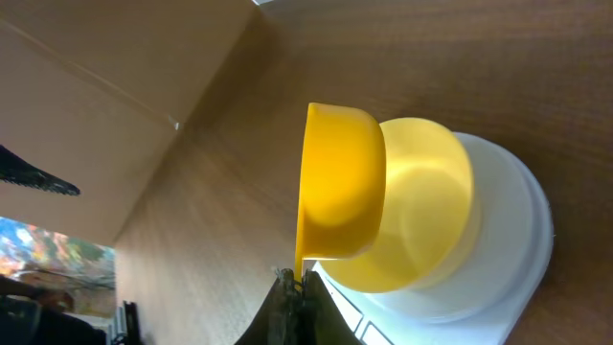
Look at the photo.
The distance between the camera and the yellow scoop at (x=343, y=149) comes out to 102 millimetres.
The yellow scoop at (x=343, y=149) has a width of 28 millimetres.
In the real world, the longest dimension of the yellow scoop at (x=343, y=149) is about 54 millimetres.
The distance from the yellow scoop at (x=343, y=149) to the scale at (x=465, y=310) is 148 millimetres.
